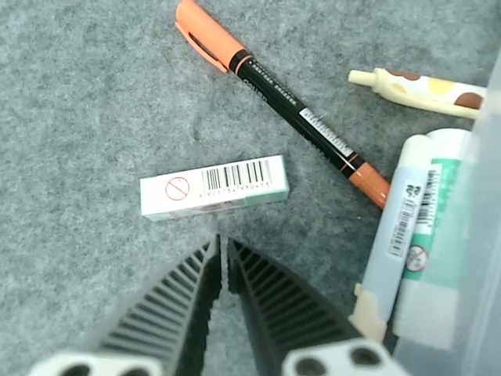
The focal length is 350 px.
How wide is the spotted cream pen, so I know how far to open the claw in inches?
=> 0.5
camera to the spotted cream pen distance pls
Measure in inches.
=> 5.9
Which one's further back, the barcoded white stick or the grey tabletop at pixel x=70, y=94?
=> grey tabletop
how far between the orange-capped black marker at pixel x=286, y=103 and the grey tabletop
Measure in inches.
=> 4.1
